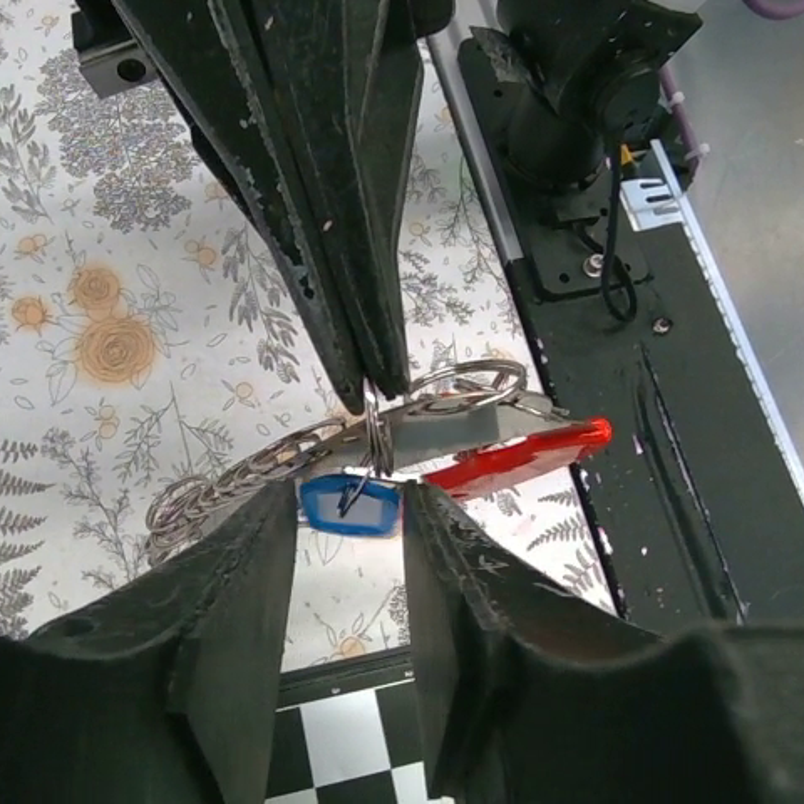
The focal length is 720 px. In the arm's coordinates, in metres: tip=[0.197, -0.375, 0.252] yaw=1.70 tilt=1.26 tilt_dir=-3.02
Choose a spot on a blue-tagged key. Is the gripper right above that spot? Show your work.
Blue-tagged key: pixel (372, 515)
Spot straight below the gripper: (342, 500)
Offset right in the picture ≈ 0.005 m
Offset up in the picture ≈ -0.007 m
Picture right, in the arm's axes = (cos(yaw), sin(yaw)) = (cos(1.70), sin(1.70)) = (-0.129, 0.992)
Picture up, in the arm's axes = (-sin(yaw), cos(yaw)) = (-0.992, -0.129)
Move = offset right × picture right + offset up × picture up = 0.005 × (-0.129, 0.992) + (-0.007) × (-0.992, -0.129) = (0.006, 0.006) m
Goal = tip + move = (0.197, -0.375) + (0.006, 0.006) = (0.203, -0.369) m
Distance to move = √(0.006² + 0.006²) = 0.008 m
Lined up (within 0.02 m)? 0.008 < 0.02, so yes
